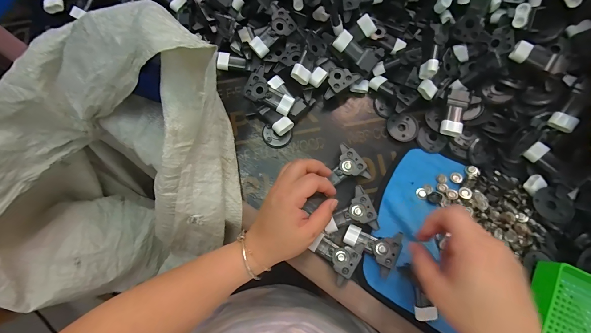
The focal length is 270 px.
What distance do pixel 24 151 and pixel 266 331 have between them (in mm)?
439

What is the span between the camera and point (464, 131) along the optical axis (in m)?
0.375

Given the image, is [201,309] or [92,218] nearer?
[201,309]

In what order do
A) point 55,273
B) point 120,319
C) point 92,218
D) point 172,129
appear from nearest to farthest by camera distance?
point 120,319 < point 172,129 < point 55,273 < point 92,218

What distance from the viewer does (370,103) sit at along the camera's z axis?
0.395 metres

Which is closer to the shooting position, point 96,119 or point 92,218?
point 96,119

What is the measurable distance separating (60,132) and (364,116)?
1.513ft

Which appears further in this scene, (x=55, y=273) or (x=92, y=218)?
(x=92, y=218)

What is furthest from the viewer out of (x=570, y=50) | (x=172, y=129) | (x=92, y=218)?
(x=92, y=218)

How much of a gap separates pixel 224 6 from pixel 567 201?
0.502m

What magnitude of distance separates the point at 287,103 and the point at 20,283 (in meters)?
0.507

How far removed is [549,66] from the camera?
0.335 metres

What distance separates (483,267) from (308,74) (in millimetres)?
278

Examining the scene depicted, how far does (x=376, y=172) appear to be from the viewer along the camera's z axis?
371mm

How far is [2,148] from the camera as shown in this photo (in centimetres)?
38.8

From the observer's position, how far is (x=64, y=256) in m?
0.488

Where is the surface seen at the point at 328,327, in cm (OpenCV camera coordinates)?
(4.1, 20.2, 34.1)

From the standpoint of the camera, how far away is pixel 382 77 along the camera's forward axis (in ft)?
1.280

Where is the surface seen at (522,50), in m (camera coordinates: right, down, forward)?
(0.282, -0.144, 0.339)

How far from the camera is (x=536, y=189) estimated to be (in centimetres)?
33.7

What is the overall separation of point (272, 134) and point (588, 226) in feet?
1.304

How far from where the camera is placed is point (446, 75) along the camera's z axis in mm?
365

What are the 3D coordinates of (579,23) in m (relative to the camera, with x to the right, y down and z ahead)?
(0.359, -0.181, 0.344)
